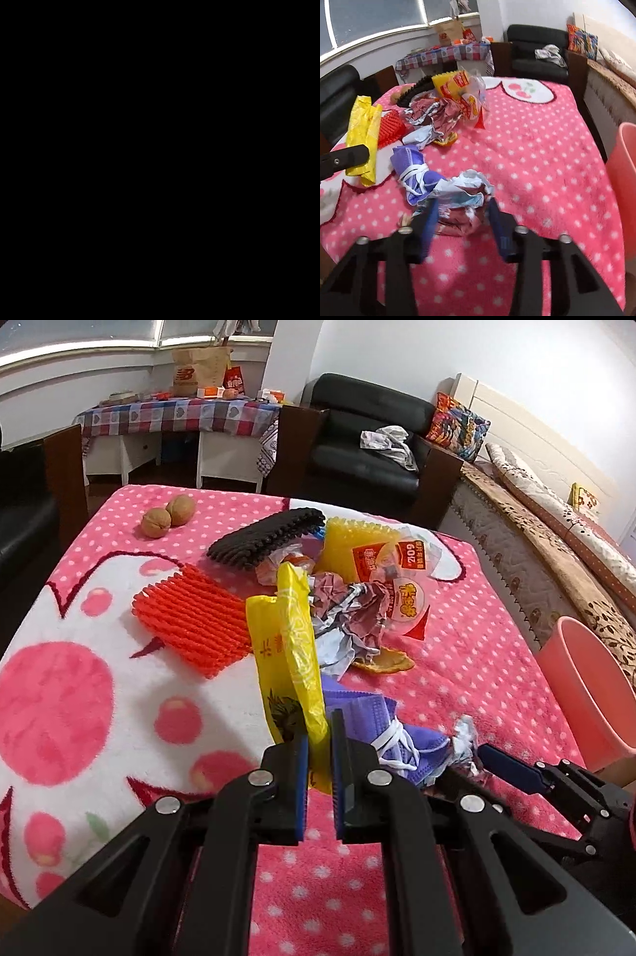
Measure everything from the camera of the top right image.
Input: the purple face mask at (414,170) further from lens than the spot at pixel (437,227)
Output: yes
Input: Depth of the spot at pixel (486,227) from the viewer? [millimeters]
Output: It's roughly 115 mm from the lens.
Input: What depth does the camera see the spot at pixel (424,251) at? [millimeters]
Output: Its depth is about 66 mm.
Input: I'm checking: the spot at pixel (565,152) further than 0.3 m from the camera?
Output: no
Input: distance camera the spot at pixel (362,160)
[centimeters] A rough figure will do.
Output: Roughly 11 cm from the viewpoint.
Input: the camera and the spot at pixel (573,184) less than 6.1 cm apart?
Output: no
